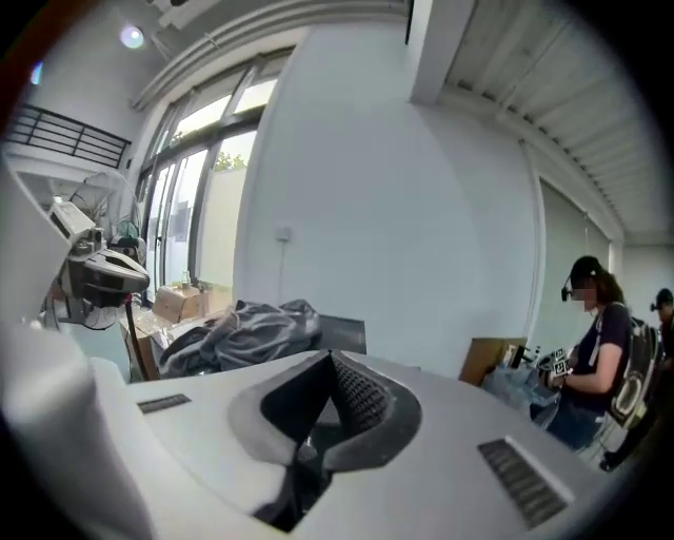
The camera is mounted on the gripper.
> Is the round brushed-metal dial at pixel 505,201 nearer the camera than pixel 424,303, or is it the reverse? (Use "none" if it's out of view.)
none
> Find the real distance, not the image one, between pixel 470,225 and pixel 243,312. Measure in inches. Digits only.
48.1
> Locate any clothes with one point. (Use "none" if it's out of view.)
237,327
